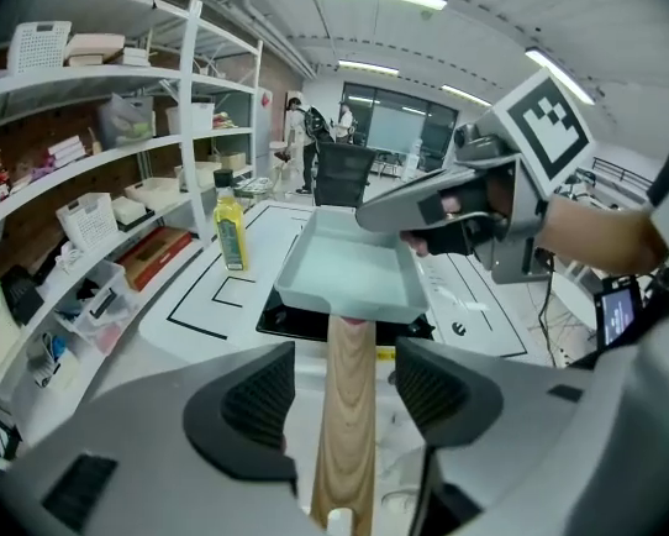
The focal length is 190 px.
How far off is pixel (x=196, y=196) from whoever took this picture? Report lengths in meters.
1.239 meters or so.
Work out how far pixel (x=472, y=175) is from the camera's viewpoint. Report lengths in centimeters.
Maybe 9.6 centimeters.
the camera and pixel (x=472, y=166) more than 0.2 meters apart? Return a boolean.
false
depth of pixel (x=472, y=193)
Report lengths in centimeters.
Close to 10.9 centimeters.
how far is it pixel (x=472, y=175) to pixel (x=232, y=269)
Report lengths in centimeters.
~41.4 centimeters
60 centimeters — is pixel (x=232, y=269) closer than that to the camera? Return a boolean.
true
